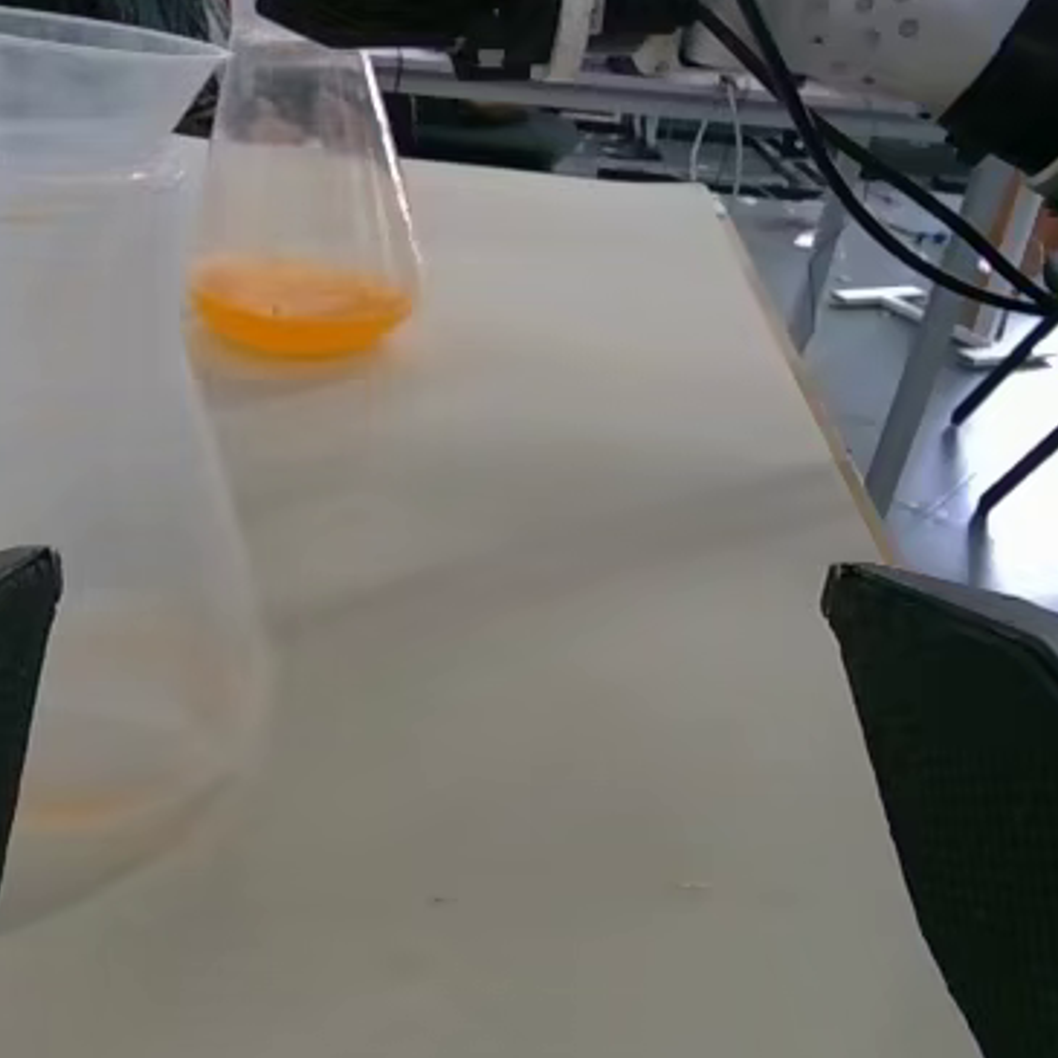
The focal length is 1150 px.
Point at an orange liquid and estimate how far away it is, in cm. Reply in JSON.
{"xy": [291, 308], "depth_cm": 43.8}
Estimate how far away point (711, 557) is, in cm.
34.8
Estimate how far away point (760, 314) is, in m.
0.565
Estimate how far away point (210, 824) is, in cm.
23.2
